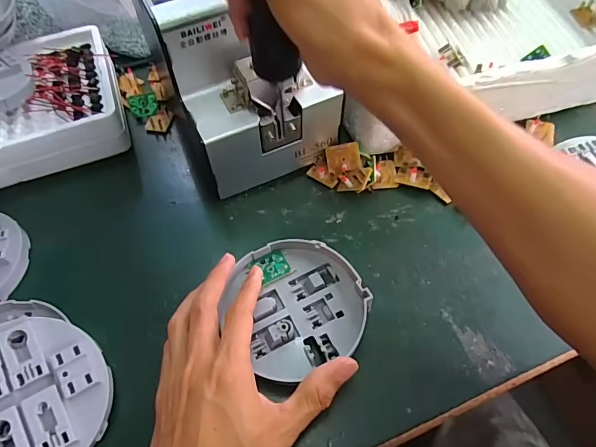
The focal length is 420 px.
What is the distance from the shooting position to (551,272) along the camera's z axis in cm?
21.9

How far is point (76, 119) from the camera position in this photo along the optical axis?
0.376 m

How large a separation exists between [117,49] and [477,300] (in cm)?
47.7

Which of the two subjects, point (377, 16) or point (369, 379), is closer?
point (377, 16)

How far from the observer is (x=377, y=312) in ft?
1.045

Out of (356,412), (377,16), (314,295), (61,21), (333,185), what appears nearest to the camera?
(377,16)

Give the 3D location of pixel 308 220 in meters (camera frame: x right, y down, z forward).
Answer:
(0.009, -0.003, 0.365)

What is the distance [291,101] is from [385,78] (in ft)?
0.420

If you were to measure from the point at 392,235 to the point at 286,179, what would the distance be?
110 mm

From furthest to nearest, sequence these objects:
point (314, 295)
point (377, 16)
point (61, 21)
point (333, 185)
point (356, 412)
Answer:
point (61, 21) → point (333, 185) → point (314, 295) → point (356, 412) → point (377, 16)

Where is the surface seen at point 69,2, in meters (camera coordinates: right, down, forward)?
(-0.246, -0.238, 0.434)

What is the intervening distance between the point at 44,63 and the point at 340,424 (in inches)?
17.21

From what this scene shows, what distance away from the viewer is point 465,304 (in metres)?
0.321

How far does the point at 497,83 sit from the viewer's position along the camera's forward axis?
0.347m

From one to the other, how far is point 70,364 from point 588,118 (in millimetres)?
501

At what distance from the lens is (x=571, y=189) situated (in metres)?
0.207

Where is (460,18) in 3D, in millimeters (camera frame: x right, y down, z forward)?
(179, -226, 468)

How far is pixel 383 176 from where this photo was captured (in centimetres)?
38.0

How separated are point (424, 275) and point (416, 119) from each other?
15.0 centimetres

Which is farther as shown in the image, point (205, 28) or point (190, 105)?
point (190, 105)

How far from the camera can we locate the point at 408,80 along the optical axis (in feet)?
0.704

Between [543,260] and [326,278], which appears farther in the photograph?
[326,278]

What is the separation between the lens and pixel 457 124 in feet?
0.714
